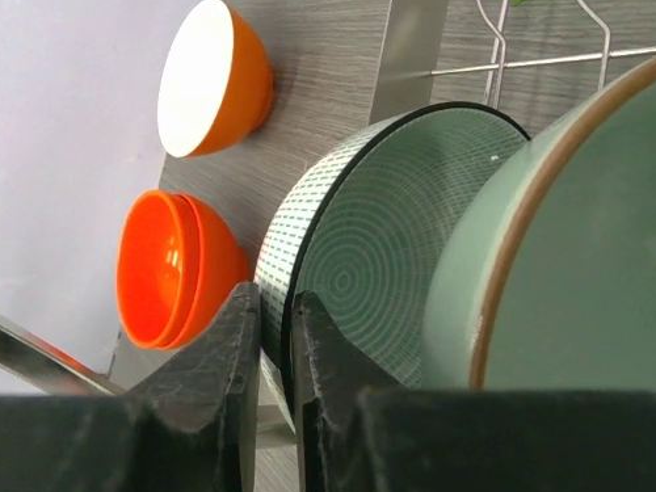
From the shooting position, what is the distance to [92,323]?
0.67 metres

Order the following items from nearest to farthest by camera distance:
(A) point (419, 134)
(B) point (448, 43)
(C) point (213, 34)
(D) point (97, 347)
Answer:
(A) point (419, 134), (B) point (448, 43), (C) point (213, 34), (D) point (97, 347)

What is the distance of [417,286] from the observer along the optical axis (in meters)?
0.17

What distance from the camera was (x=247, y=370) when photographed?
0.319ft

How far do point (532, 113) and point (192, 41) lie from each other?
0.906ft

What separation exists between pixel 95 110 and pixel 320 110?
1.063 ft

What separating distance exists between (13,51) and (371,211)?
51.1cm

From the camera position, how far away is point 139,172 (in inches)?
24.90

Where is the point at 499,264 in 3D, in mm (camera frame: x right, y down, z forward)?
(25, 3, 87)

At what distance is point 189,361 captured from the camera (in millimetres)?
93

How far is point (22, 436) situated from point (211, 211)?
0.36m

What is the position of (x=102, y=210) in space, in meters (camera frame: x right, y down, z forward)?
(-0.254, -0.040, 0.624)

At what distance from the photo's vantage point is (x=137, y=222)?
1.369ft

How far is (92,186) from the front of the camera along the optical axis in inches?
23.95

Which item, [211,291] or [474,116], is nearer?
[474,116]

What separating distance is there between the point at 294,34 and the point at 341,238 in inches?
11.76

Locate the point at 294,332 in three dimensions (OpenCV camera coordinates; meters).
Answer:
(-0.007, 0.018, 0.120)

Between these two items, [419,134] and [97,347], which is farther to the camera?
[97,347]

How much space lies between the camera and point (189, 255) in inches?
14.09

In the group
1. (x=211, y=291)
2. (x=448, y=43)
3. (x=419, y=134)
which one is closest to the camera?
(x=419, y=134)

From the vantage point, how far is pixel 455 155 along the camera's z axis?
158 millimetres

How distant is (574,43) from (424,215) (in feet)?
0.43
